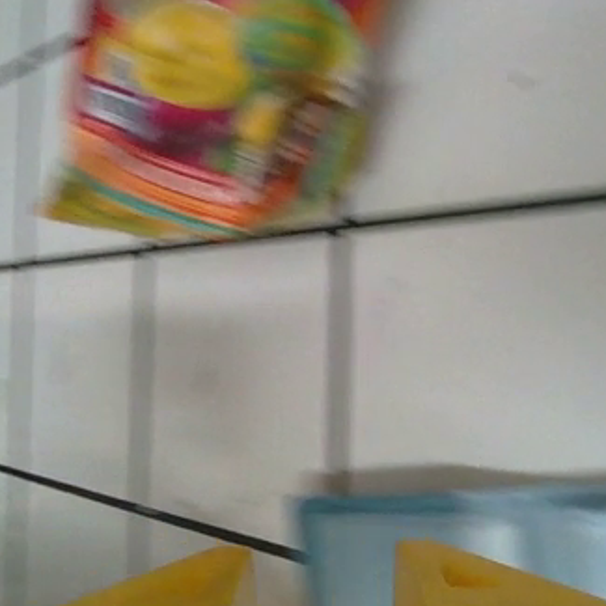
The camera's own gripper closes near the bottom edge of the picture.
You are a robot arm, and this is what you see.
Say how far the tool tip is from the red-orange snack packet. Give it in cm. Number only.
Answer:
14.8
